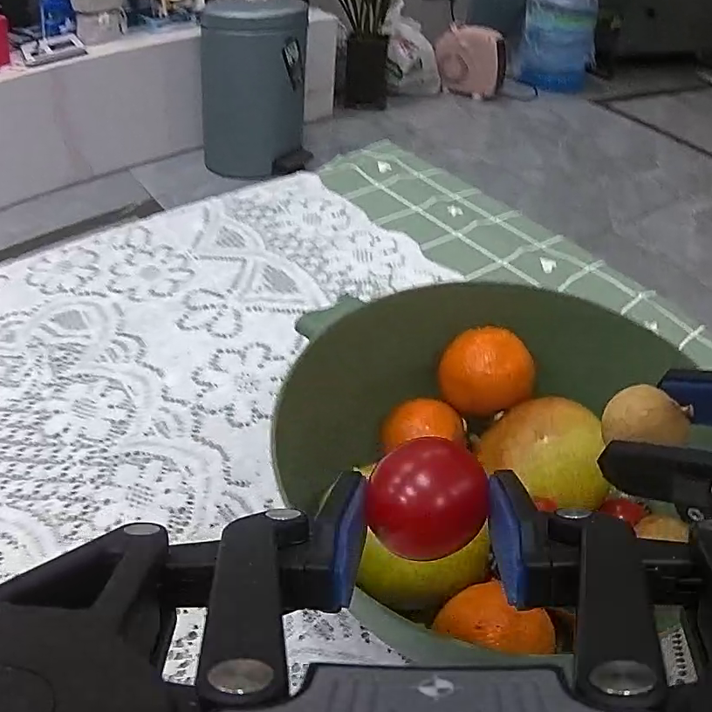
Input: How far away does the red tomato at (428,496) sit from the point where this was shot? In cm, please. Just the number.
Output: 14.2
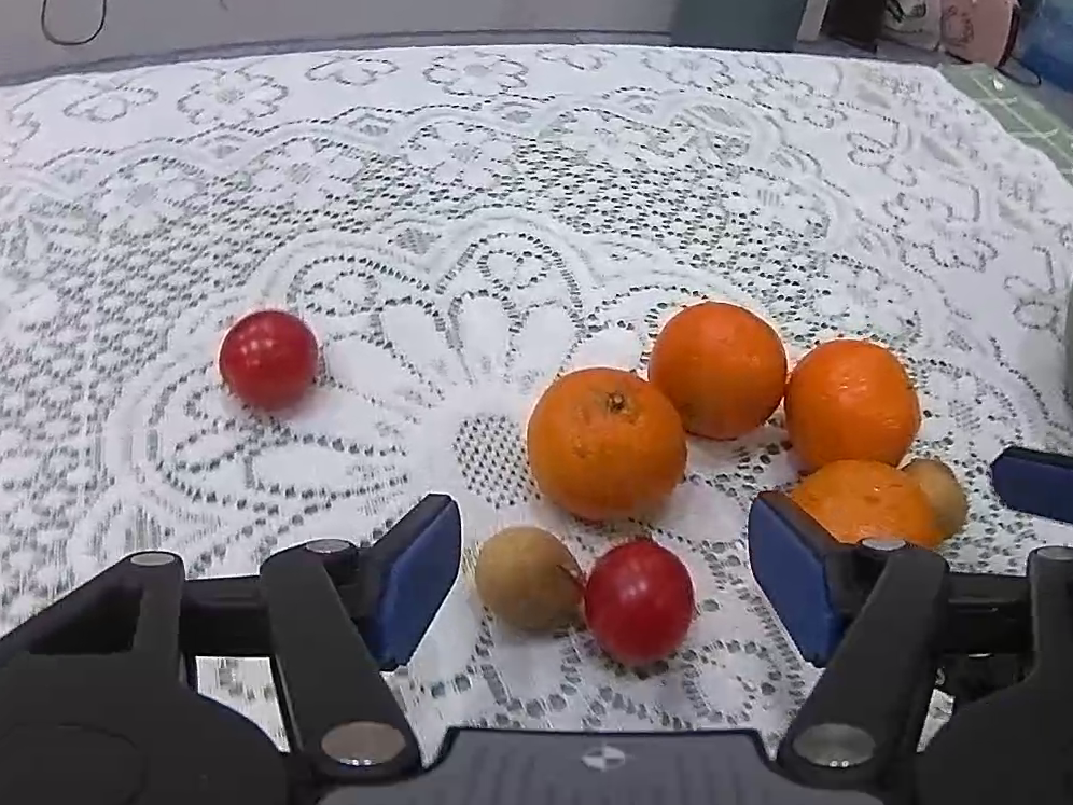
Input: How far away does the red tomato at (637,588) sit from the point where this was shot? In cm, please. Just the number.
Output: 19.1
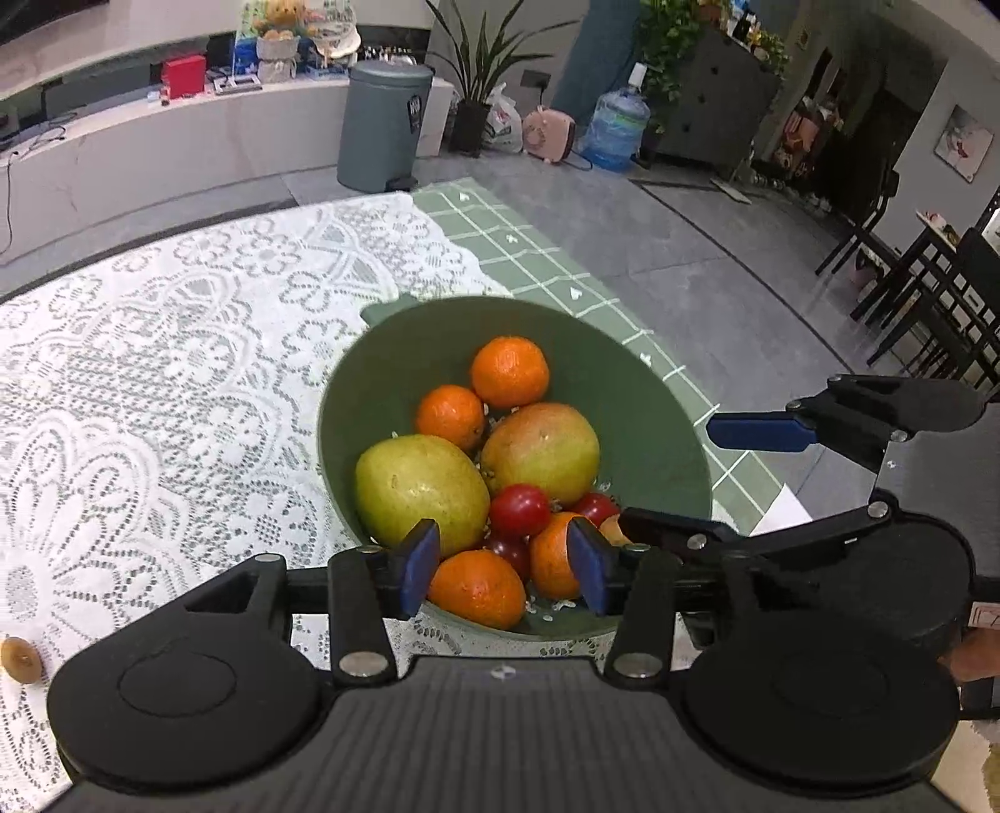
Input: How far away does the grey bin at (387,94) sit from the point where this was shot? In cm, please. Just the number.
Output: 105.0
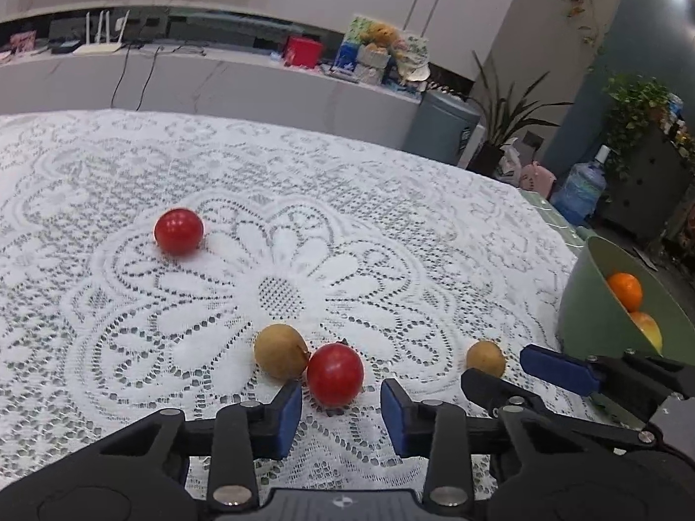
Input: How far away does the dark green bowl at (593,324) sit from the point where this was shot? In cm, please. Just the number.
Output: 22.8
